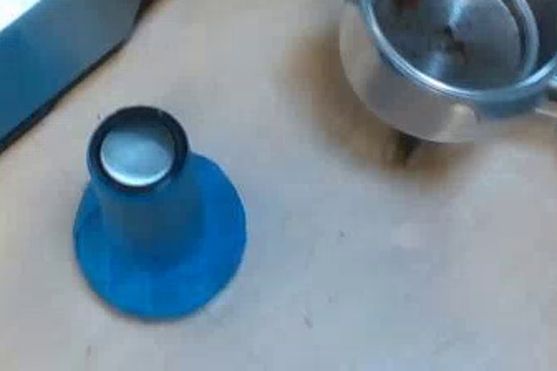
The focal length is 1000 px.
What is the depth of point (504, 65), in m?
0.281
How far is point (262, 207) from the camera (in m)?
0.307
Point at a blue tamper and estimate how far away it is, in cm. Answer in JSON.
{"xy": [158, 231], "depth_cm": 25.7}
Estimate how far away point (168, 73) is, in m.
0.330
